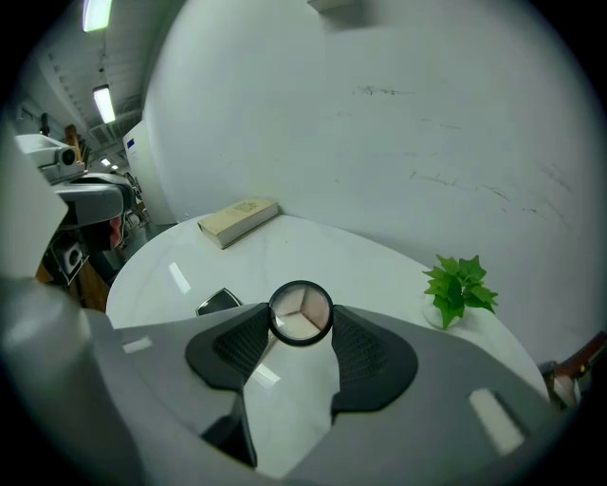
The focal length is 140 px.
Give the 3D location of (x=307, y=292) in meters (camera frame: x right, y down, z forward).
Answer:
(0.003, 0.041, 0.105)

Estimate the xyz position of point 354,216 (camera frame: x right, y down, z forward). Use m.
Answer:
(0.124, -0.054, 0.342)

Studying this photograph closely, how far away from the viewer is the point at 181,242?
15.12 inches

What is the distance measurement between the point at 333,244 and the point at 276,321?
25.9 centimetres

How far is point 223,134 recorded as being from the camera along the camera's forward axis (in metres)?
0.43

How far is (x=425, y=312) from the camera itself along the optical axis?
0.533ft

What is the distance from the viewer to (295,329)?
0.09 metres

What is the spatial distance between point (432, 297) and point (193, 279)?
17.02 inches

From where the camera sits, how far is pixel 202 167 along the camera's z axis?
64.1cm

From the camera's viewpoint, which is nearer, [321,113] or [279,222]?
[321,113]

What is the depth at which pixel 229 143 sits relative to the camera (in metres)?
0.44

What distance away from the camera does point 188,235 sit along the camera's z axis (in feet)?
1.36

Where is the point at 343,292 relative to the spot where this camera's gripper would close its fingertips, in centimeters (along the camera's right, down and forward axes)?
(7.3, 3.7, 12.0)

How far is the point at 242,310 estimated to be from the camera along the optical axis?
79mm

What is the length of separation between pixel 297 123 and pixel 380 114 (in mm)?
187

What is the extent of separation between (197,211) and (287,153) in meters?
1.10

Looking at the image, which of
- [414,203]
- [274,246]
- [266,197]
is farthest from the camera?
[266,197]

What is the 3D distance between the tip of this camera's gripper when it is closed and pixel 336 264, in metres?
0.19

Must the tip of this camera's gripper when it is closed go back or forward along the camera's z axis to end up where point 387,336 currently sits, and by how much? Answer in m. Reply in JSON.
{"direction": "back", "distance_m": 0.055}

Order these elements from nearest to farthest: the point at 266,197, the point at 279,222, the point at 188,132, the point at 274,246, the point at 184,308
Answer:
the point at 184,308 → the point at 274,246 → the point at 279,222 → the point at 266,197 → the point at 188,132

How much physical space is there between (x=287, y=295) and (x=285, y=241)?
0.26 meters

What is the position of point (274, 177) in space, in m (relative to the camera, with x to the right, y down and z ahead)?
(-0.090, -0.188, 0.414)

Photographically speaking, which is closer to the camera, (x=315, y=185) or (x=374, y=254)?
(x=374, y=254)

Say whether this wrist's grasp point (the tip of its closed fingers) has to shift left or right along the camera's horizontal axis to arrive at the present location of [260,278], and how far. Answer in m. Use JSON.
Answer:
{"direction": "left", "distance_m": 0.076}

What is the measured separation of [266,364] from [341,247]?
26.2 centimetres

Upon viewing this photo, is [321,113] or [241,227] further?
[241,227]

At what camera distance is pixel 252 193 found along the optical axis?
51.2 centimetres
